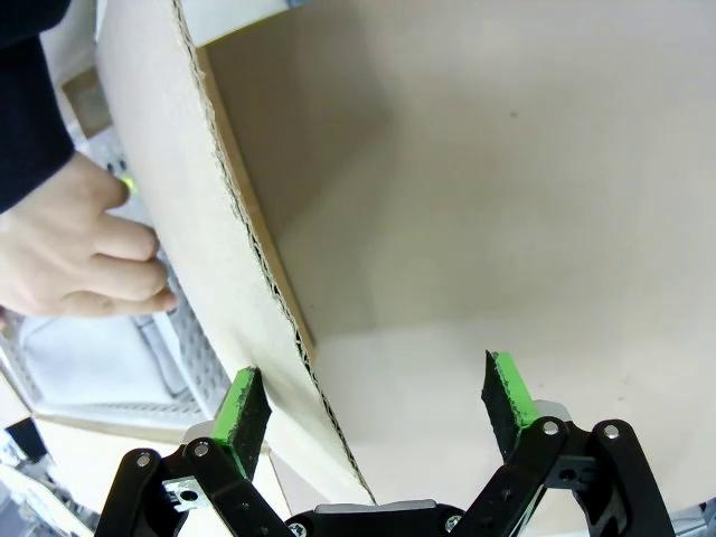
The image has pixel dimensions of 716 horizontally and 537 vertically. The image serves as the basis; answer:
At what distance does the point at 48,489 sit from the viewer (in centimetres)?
125.0

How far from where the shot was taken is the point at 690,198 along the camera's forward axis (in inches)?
8.22

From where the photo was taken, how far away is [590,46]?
186 mm

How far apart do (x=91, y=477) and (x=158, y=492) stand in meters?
0.366

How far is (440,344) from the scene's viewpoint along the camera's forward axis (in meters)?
0.307

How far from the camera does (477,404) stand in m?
0.328

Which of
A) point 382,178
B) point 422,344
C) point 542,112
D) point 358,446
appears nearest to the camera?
point 542,112

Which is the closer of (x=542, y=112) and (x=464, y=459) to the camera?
(x=542, y=112)

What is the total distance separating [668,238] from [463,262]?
0.152 meters

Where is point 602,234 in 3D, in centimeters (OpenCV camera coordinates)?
(16.3, -2.8, 23.9)

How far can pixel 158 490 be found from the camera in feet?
0.299

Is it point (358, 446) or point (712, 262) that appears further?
point (358, 446)

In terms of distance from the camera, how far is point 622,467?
79 millimetres

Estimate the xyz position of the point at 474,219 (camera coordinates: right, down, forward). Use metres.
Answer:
(0.075, -0.037, 0.256)

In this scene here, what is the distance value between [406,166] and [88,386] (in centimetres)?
32.2

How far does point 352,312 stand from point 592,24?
0.261 metres

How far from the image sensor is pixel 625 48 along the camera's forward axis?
180 mm

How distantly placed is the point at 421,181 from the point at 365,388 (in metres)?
0.186

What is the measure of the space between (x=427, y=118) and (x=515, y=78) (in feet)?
0.193

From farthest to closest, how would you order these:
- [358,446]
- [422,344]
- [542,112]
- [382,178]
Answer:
1. [358,446]
2. [422,344]
3. [382,178]
4. [542,112]

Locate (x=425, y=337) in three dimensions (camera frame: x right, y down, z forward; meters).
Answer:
(0.051, 0.046, 0.307)

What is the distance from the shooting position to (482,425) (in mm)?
339

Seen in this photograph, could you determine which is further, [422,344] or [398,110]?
[422,344]
